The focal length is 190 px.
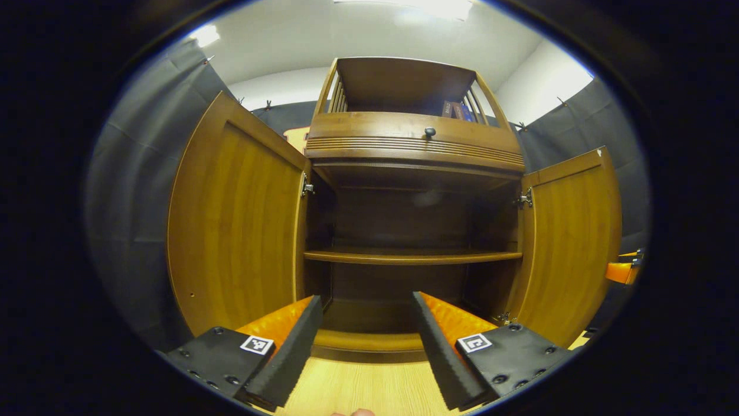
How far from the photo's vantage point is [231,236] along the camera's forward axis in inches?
7.57

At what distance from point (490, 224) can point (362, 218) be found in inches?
19.42

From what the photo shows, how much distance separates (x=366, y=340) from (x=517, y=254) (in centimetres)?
47.5

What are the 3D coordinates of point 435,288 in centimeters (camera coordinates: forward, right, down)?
(69.9, 28.3, 38.2)

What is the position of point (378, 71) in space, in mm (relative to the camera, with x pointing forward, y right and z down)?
(607, 43, -665)

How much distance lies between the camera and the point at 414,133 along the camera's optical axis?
41.1 centimetres

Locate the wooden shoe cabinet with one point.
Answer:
(413, 144)

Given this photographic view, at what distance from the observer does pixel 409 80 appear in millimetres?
650

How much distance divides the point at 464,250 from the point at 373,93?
87.8cm

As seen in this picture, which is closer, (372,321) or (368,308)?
(372,321)

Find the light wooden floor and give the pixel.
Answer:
(366, 391)

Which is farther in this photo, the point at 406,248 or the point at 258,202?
the point at 406,248

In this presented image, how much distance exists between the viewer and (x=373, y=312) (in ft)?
2.031

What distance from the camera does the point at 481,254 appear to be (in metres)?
0.394

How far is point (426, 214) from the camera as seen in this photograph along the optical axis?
2.403 ft

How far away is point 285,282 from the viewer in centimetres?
31.2

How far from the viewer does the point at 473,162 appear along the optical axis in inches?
15.29

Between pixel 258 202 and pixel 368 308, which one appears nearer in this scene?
pixel 258 202

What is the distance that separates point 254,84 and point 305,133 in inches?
43.74
